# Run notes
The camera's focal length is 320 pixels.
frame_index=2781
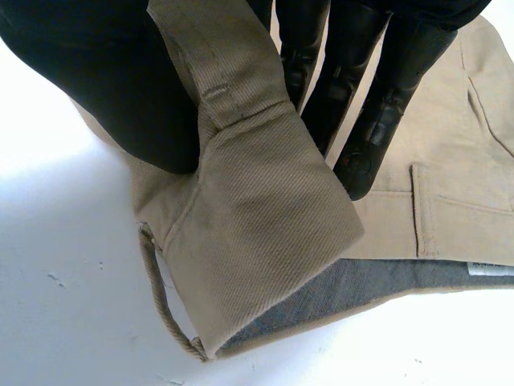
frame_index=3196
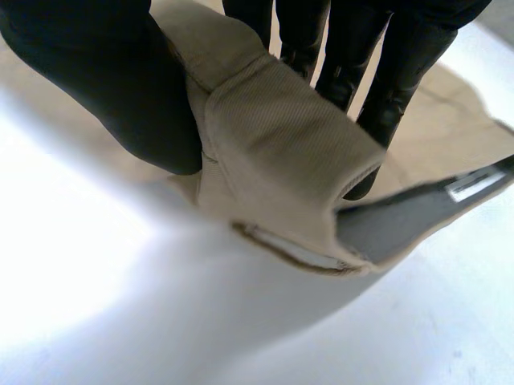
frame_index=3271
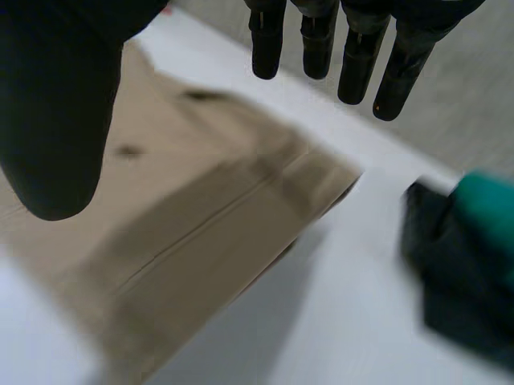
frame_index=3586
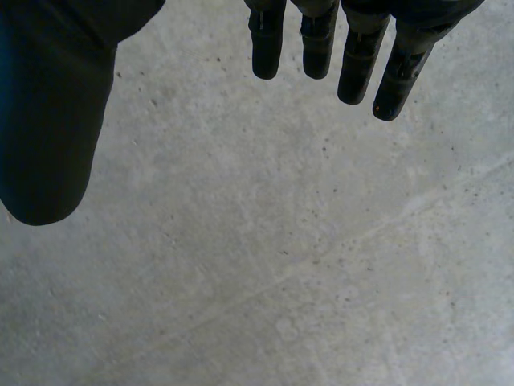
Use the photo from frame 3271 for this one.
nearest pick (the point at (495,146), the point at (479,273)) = point at (479,273)
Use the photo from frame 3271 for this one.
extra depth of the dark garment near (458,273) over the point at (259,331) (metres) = 0.048
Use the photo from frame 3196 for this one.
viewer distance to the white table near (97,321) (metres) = 0.150
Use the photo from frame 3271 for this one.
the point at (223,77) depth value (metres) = 0.502
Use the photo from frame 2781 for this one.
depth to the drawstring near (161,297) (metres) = 0.127
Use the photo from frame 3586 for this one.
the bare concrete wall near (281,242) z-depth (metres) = 0.726
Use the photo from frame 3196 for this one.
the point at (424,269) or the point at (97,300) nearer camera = point at (97,300)
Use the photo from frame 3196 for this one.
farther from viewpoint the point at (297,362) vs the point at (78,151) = point at (78,151)
